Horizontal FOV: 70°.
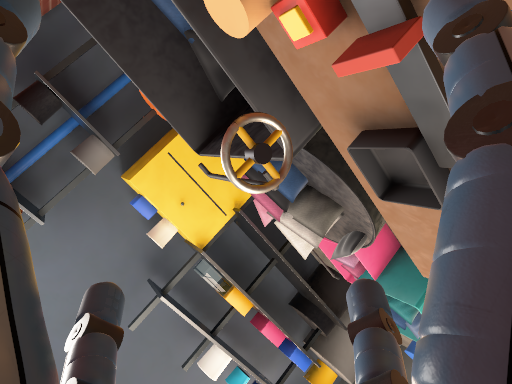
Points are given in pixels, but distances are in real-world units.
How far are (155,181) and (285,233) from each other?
1.429 meters

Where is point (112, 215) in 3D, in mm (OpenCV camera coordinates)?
(-1336, 219, 3434)

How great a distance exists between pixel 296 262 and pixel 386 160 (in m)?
3.960

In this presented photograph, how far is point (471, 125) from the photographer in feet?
0.214

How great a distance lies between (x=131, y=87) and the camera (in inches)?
133.66

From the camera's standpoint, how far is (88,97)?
3.233 meters

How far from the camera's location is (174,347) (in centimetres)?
387.2

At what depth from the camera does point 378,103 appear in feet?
1.942

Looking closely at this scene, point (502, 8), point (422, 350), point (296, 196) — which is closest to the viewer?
point (422, 350)

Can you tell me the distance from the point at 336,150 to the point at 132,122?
231.9cm

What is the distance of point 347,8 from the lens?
495 millimetres

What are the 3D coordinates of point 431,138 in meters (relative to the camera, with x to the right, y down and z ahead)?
(0.257, -0.078, 0.540)

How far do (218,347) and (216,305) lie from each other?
69.4cm

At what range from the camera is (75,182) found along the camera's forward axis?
9.717 ft

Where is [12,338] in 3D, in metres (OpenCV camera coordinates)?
(-0.029, 0.018, 0.044)

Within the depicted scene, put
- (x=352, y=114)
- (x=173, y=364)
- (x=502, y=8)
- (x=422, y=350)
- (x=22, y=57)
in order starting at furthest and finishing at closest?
1. (x=173, y=364)
2. (x=22, y=57)
3. (x=352, y=114)
4. (x=502, y=8)
5. (x=422, y=350)

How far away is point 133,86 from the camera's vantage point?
3.402 m

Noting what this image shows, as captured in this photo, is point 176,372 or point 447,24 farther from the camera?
point 176,372

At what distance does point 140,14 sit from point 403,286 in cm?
220.3

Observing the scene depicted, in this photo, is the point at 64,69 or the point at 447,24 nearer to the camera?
the point at 447,24

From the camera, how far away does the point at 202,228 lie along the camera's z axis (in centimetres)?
334.9

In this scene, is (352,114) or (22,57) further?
(22,57)

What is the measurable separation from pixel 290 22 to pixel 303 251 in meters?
1.836
